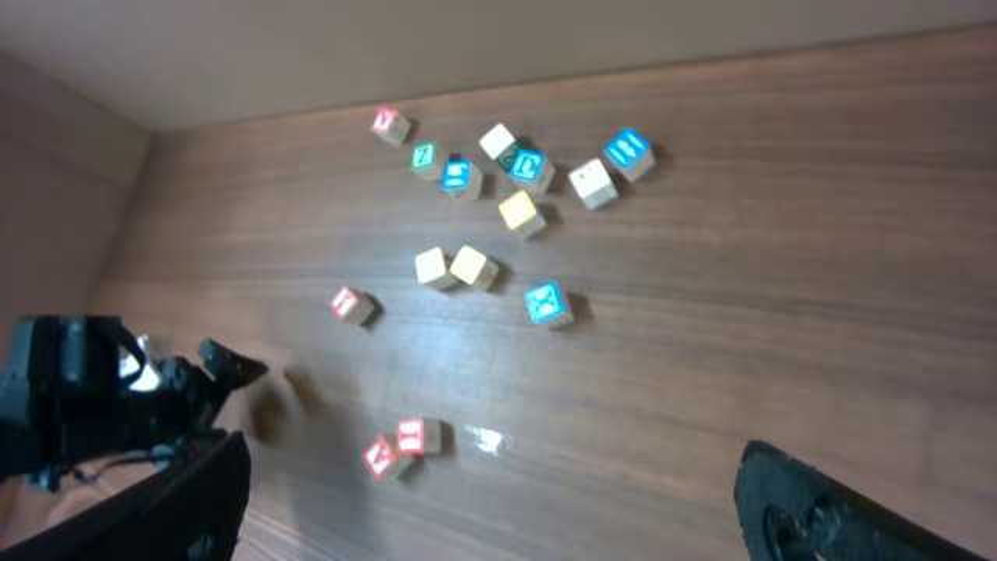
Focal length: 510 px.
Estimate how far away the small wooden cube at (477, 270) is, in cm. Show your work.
Actual span ≈ 4.2 cm
Edges: (455, 257), (492, 279)
Apparent span = √((492 - 455)² + (279 - 257)²) = 43 px
Distance = focal length · actual span / apparent span = 510 · 4.2 / 43 = 49.8 cm
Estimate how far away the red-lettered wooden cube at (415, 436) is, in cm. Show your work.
Actual span ≈ 4.0 cm
Edges: (398, 436), (441, 436)
Apparent span = 441 - 398 = 43 px
Distance = focal length · actual span / apparent span = 510 · 4.0 / 43 = 47.4 cm
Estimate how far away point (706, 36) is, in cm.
44.6
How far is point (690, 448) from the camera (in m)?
0.385
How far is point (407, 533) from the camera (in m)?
0.469
